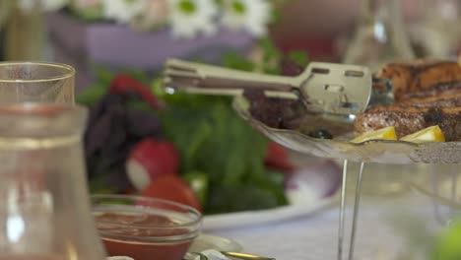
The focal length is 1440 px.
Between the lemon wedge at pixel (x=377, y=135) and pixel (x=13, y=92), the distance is 1 ft.
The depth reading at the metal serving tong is 4 ft.
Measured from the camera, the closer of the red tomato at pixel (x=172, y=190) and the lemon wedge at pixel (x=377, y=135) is the lemon wedge.
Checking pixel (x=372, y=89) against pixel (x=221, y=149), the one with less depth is pixel (x=372, y=89).
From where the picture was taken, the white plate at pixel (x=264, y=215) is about 5 ft away.
